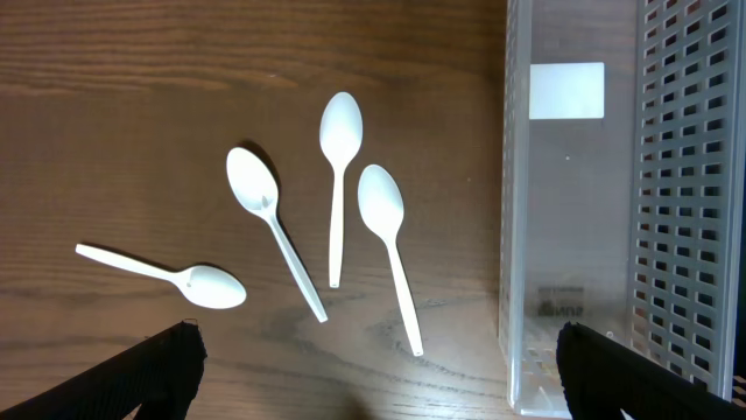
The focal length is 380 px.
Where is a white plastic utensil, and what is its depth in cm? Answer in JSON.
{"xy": [250, 175], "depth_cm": 32.5}
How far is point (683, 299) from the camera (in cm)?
24.8
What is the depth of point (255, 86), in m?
0.334
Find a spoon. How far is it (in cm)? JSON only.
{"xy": [211, 287], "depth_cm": 34.1}
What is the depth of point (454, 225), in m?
0.322
